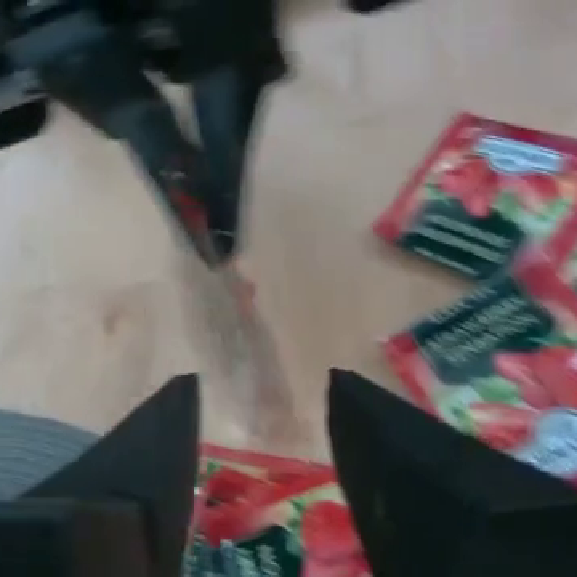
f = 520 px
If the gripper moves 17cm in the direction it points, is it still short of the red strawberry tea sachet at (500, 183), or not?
No.
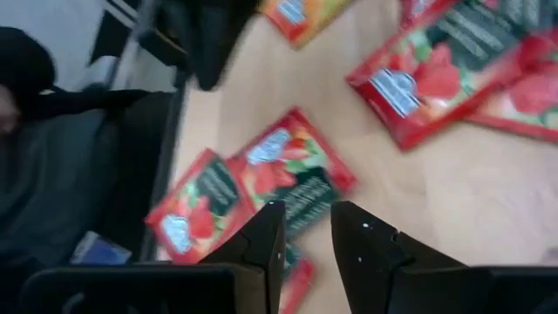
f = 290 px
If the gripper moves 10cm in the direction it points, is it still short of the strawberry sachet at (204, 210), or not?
No.
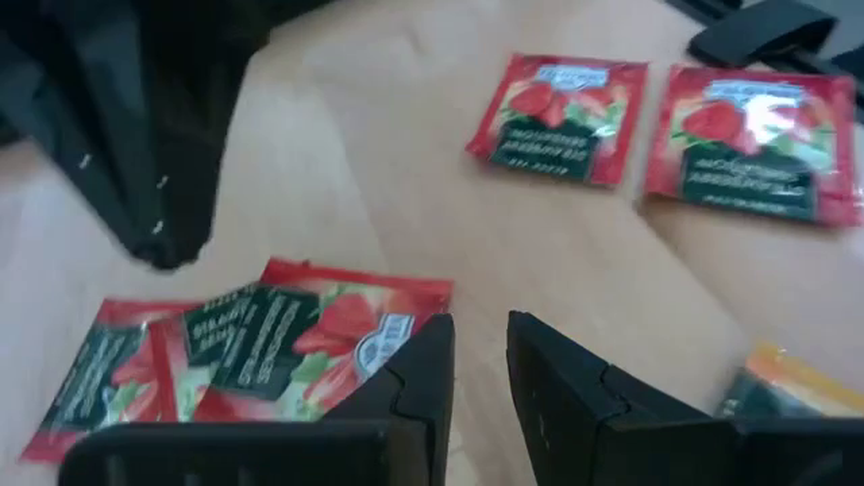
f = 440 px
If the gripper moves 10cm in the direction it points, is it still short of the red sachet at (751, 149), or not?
No.
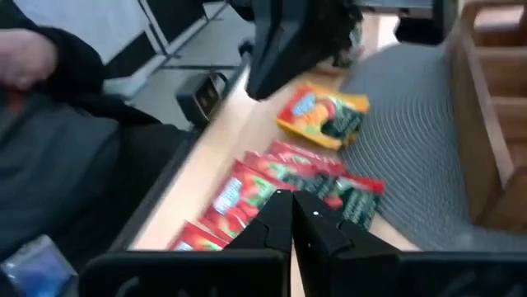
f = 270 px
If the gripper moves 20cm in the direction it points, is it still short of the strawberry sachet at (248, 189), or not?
No.
